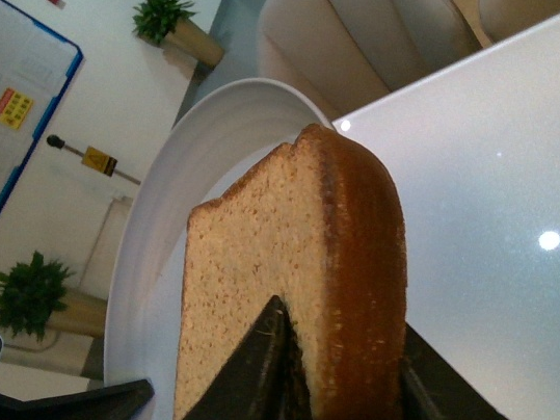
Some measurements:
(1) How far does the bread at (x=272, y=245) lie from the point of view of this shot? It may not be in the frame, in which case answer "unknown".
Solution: 10.8 centimeters.
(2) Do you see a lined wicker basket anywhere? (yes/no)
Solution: No.
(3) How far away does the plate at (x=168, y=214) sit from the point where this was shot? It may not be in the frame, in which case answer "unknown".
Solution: 25.3 centimeters.
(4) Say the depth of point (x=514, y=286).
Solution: 39.1 centimeters.
